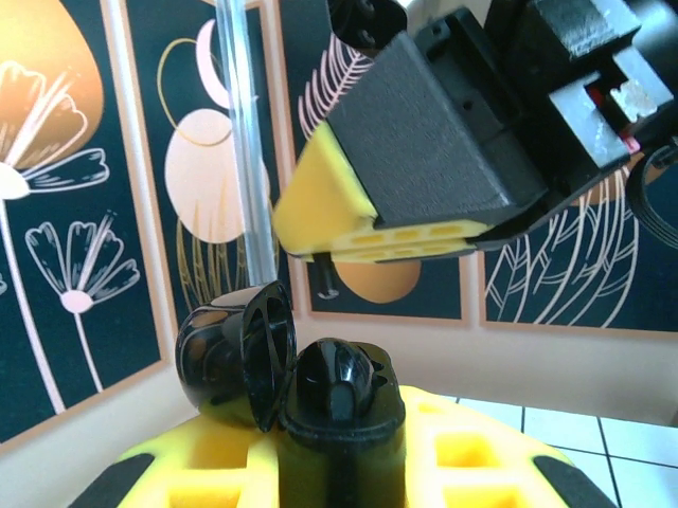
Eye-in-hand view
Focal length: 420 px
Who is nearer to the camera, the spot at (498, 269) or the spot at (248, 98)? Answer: spot at (498, 269)
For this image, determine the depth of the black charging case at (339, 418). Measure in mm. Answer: 63
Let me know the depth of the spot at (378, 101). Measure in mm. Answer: 117
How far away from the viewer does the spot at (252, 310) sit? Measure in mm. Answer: 76
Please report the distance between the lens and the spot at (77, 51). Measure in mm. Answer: 557
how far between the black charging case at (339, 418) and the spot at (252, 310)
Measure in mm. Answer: 25
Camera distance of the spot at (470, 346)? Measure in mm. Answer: 750
